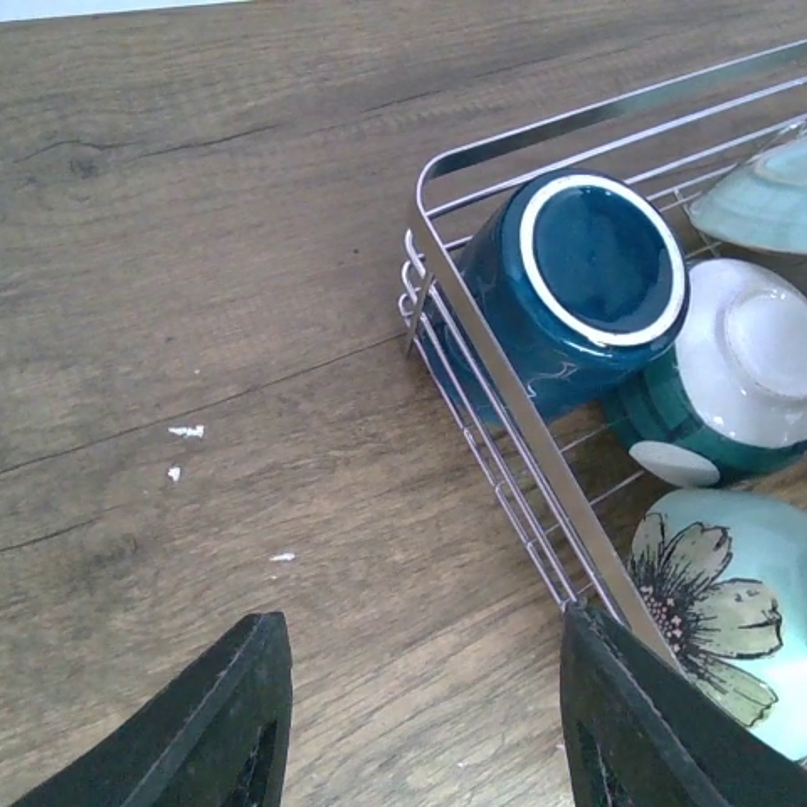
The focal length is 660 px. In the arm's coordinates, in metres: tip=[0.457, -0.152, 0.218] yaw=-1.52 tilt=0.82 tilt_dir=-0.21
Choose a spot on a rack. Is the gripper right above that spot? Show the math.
Rack: at (543, 453)
Where the gripper would land: (300, 651)
Error right in the image ≈ 0.066 m
Error up in the image ≈ 0.061 m
Image right, in the arm's axes = (cos(yaw), sin(yaw)) = (cos(-1.52), sin(-1.52)) = (0.051, -0.999)
Image up, in the arm's axes = (-sin(yaw), cos(yaw)) = (0.999, 0.051)
Move = error right × image right + error up × image up = 0.066 × (0.051, -0.999) + 0.061 × (0.999, 0.051) = (0.064, -0.063) m
Target = tip + move = (0.457, -0.152) + (0.064, -0.063) = (0.521, -0.215) m
Length of the move = √(0.064² + (-0.063)²) = 0.090 m
Lined up (within 0.02 m)? 0.090 ≥ 0.02, so no
